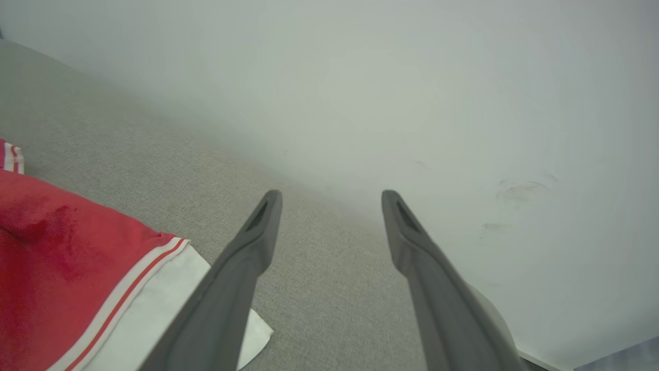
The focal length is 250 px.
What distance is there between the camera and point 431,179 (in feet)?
1.673

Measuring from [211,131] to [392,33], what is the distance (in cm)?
45.6

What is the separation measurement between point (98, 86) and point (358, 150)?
497 millimetres

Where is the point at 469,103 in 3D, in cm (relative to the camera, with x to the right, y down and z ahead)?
(24.3, -13.5, 42.5)

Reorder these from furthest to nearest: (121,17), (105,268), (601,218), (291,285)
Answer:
(121,17), (601,218), (291,285), (105,268)

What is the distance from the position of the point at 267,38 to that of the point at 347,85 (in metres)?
0.177

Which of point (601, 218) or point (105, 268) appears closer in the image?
point (105, 268)

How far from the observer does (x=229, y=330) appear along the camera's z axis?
0.202 feet

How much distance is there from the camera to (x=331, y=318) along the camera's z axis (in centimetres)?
26.0

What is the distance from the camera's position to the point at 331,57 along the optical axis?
0.454m

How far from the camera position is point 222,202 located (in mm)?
322

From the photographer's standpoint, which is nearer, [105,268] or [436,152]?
[105,268]

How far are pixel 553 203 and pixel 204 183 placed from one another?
60.9 cm

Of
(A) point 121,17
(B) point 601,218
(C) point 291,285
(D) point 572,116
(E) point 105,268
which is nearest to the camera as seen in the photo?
(E) point 105,268

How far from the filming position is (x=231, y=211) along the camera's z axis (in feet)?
1.039

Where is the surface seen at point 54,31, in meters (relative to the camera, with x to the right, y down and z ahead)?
(-0.720, -0.397, 0.607)

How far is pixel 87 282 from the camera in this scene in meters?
0.191

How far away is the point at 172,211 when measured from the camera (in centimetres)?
28.2

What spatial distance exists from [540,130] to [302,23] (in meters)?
0.449

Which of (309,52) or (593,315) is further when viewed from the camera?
(593,315)

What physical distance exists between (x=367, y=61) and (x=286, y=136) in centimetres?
23.1

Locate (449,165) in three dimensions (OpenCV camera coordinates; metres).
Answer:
(0.237, -0.034, 0.485)

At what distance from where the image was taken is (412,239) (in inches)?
3.13
